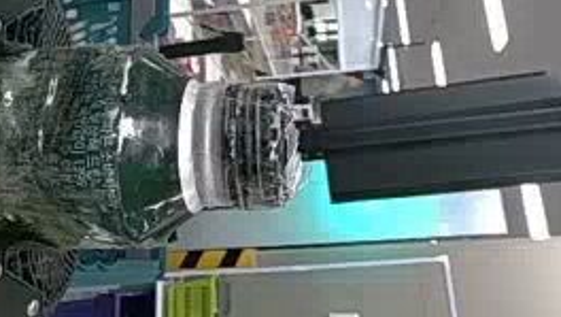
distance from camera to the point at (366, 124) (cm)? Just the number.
139.9
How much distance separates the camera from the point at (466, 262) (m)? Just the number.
1.951
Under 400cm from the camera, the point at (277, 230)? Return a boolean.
true
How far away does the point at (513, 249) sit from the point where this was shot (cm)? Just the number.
193.8
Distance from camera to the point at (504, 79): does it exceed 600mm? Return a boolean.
true
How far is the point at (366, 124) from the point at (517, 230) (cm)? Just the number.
249.4
